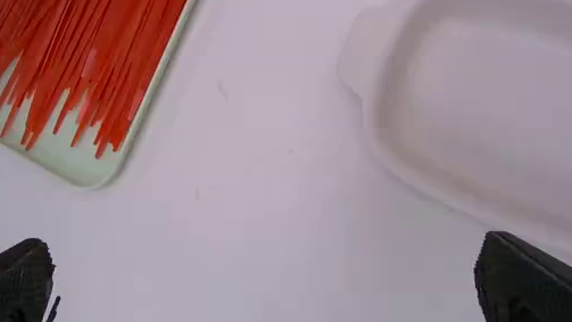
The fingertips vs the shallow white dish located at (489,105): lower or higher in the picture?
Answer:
Lower.
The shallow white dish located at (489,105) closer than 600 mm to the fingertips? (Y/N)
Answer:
Y.
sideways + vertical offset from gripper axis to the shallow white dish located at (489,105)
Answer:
151 mm right and 63 mm down.
